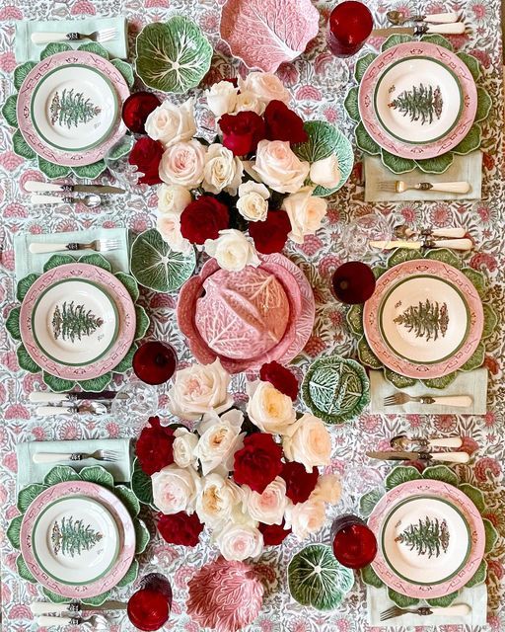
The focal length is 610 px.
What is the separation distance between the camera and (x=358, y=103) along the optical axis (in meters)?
1.48

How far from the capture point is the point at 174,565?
151 cm

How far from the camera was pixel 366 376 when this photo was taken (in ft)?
4.67

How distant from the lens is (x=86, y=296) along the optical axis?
59.5 inches

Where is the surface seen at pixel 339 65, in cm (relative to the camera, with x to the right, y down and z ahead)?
(22, -62, 151)

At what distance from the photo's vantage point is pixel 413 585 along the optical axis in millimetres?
1466

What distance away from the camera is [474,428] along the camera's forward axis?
1501 millimetres

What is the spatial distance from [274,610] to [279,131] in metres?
1.13

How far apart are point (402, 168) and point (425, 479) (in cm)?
75

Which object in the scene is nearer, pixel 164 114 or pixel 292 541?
pixel 164 114

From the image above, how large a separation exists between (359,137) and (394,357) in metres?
0.54

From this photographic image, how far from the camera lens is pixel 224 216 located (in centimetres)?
107

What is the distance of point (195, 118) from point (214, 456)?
0.89 meters

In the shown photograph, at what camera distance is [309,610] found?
149 centimetres

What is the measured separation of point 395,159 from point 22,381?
42.1 inches

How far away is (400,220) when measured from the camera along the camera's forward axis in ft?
4.93

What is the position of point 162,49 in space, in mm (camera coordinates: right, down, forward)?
(-222, -653, 1509)

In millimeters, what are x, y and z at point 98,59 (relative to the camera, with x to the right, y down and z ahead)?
(-378, -628, 1505)

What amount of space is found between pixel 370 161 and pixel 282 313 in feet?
1.47

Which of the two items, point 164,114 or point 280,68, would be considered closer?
point 164,114

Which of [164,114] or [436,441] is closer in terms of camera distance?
[164,114]
